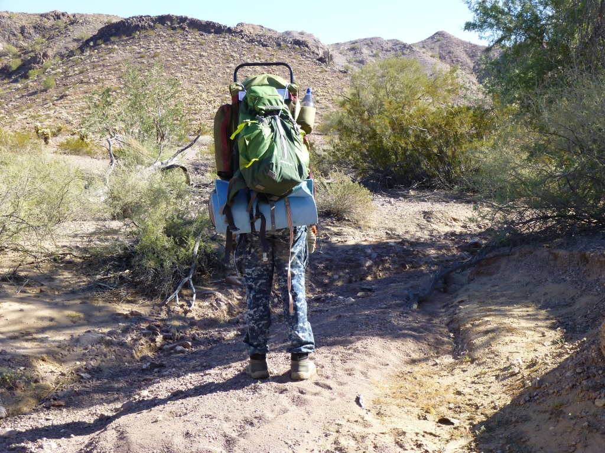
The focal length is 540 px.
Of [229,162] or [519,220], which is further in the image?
[519,220]

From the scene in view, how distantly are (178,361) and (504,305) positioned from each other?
2.85m

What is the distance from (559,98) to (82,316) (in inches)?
246

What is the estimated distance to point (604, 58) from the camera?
22.0ft

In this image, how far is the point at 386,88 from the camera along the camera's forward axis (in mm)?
14516

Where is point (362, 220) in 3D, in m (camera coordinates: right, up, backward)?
(0.94, 0.09, -8.52)

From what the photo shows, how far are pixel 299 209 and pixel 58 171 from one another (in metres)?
5.80

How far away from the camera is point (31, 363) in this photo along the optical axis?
4.29 metres

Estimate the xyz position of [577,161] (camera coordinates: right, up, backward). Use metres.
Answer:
(2.78, 0.66, -5.48)

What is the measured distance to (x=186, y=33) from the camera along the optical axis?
43.1 meters

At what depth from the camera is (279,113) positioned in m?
3.17

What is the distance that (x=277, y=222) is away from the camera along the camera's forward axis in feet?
10.2

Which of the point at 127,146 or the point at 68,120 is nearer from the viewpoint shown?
the point at 127,146

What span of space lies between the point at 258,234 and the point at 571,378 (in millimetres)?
1885

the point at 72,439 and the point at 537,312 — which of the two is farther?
the point at 537,312

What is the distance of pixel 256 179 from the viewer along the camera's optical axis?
294 centimetres

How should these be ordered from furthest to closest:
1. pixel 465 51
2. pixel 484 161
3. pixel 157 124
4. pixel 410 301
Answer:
pixel 465 51, pixel 157 124, pixel 484 161, pixel 410 301

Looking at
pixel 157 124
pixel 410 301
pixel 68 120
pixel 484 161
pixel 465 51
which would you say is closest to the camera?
pixel 410 301

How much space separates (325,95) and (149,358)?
31.5 m

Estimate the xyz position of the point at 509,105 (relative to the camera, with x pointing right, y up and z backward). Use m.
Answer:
(3.70, 2.16, -9.70)

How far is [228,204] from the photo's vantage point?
10.1 ft

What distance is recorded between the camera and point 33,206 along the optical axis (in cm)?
641

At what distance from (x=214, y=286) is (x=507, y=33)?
7126 millimetres
